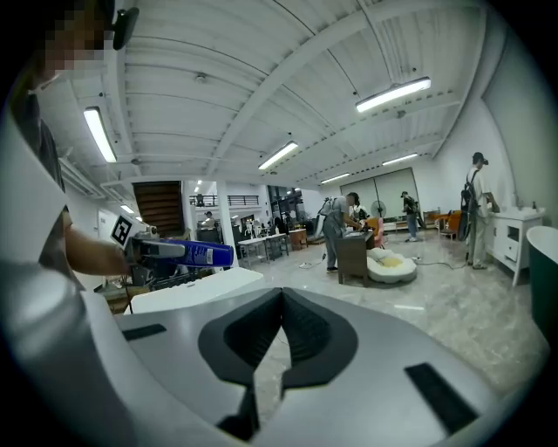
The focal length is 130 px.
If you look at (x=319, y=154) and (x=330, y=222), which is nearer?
(x=330, y=222)

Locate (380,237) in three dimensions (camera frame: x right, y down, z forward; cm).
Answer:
(235.2, 32.5, 267.5)

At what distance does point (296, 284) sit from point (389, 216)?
4839 mm

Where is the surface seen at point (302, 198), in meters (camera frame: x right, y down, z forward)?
(0.963, -1.091, 5.566)

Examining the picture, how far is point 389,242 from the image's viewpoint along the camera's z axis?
339.3 cm

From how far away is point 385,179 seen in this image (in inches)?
168.48

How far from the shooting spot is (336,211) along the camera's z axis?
2204mm

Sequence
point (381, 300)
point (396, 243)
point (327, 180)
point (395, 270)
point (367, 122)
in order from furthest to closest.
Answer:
point (327, 180) → point (396, 243) → point (367, 122) → point (395, 270) → point (381, 300)

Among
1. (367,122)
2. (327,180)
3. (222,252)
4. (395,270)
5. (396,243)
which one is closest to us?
(222,252)

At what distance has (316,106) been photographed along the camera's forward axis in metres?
1.69

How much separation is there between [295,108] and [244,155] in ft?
5.49

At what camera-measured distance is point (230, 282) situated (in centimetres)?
137.2

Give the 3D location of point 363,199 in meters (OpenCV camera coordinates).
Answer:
(3.572, -1.063, 5.140)

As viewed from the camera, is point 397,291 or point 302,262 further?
point 302,262

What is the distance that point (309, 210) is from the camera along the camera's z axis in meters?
5.64

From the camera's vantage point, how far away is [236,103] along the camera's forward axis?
4.785 ft

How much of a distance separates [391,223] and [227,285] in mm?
5910

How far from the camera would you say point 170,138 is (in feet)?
5.51

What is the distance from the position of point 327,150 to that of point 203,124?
3.01 metres

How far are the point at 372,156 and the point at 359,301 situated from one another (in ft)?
14.42

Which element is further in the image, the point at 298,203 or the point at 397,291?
the point at 298,203

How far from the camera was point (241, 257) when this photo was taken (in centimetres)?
396.6

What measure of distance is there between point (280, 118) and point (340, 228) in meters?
2.18
